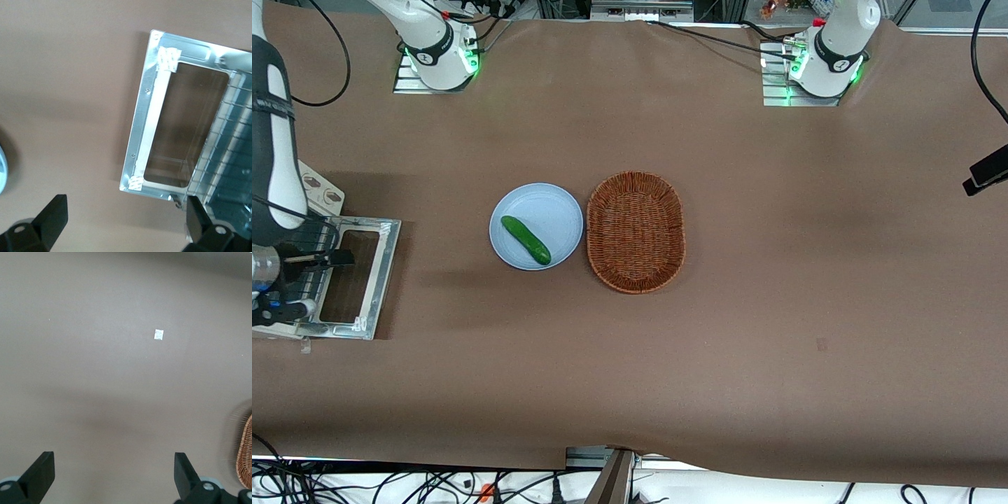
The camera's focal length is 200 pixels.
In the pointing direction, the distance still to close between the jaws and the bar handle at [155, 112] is 18.1 centimetres.
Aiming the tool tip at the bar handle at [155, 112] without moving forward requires 2.8 centimetres right and 5.3 centimetres up.
